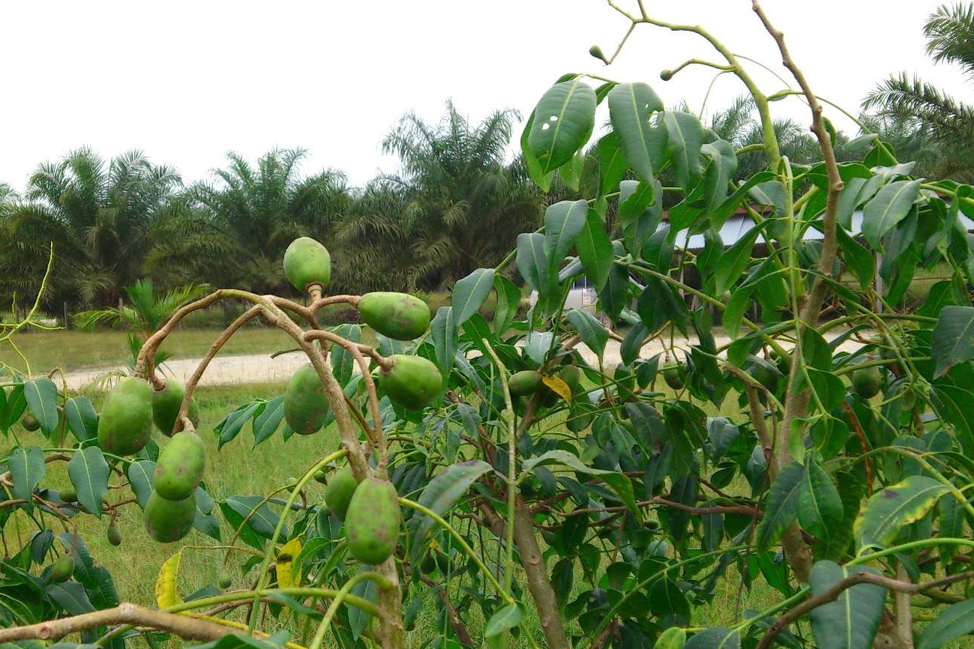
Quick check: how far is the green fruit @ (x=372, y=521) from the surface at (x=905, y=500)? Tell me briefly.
Just about 51.9 cm.
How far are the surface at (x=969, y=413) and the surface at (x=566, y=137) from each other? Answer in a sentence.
I get 56.9 cm.
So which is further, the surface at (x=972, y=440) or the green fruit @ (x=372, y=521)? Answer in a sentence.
It would be the surface at (x=972, y=440).
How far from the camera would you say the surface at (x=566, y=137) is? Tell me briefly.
About 118.5 cm.
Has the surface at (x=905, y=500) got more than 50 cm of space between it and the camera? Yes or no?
yes
